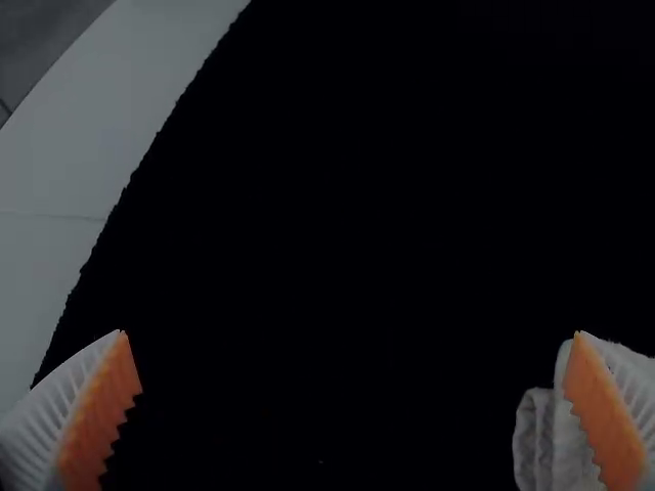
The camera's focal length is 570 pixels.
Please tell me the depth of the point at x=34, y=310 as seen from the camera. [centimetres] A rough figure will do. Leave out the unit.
28

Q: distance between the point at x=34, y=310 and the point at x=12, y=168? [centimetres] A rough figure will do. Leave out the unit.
16

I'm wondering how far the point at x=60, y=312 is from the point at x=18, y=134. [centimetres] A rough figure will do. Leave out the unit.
22

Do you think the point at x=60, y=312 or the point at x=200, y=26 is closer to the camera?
point at x=60, y=312

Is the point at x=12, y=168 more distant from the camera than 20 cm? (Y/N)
Y

